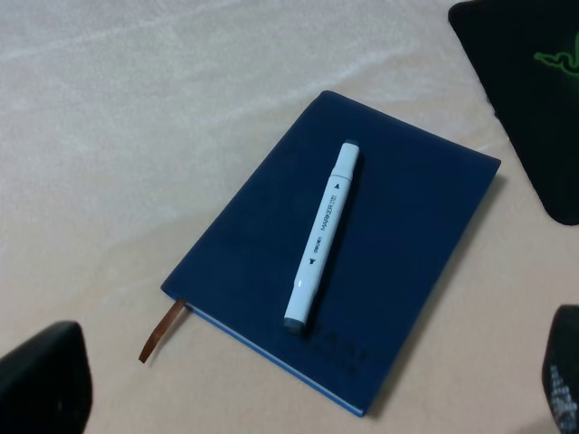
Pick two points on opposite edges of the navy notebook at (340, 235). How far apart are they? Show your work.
True size ~ 14.9 cm
Edges: (248, 180), (430, 289)
Size in the image = sqrt((430 - 248)**2 + (289 - 180)**2) = 212 px
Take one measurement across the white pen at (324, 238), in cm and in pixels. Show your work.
True size ~ 1.5 cm
Edges: (311, 234), (332, 241)
Size in the image = sqrt((332 - 311)**2 + (241 - 234)**2) = 22 px
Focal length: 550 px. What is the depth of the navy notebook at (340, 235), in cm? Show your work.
Distance from the camera = focal length * true size / size in the image = 550 * 14.9 / 212 = 38.7 cm
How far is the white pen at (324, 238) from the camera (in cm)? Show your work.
Distance from the camera = focal length * true size / size in the image = 550 * 1.5 / 22 = 37.5 cm
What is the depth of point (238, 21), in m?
0.503
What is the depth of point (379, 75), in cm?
46.6
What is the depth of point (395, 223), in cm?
38.0
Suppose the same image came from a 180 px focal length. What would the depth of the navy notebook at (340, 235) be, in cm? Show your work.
Distance from the camera = focal length * true size / size in the image = 180 * 14.9 / 212 = 12.7 cm
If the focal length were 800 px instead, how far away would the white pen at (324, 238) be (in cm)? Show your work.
Distance from the camera = focal length * true size / size in the image = 800 * 1.5 / 22 = 54.5 cm
